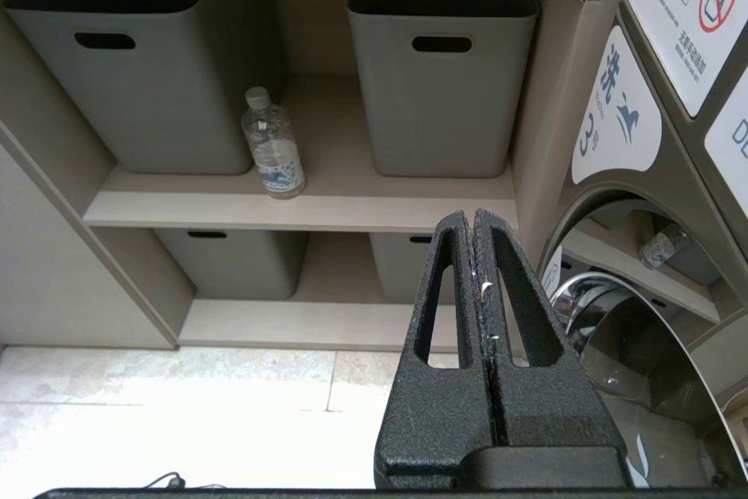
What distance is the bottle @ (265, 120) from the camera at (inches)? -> 27.7 in.
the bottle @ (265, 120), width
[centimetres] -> 6.9 cm.
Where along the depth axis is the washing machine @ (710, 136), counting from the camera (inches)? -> 9.5 in.
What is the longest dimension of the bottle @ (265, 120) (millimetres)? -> 193 mm.
